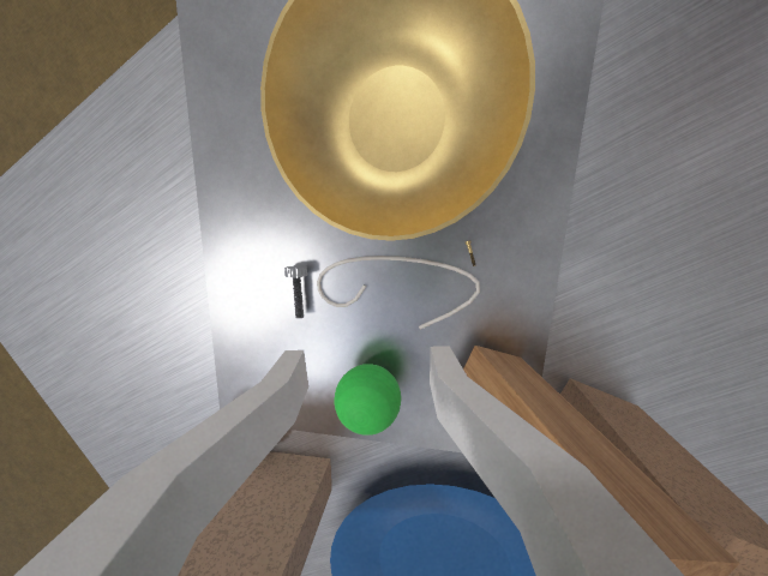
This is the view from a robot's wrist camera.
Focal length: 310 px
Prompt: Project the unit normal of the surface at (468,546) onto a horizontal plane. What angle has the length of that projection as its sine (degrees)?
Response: 0

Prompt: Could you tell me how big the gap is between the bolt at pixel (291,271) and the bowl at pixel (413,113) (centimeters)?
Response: 5.7

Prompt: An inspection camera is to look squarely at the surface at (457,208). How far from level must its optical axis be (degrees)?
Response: 31

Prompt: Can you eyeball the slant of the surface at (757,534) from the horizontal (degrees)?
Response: 90

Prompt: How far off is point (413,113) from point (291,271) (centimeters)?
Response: 15.6

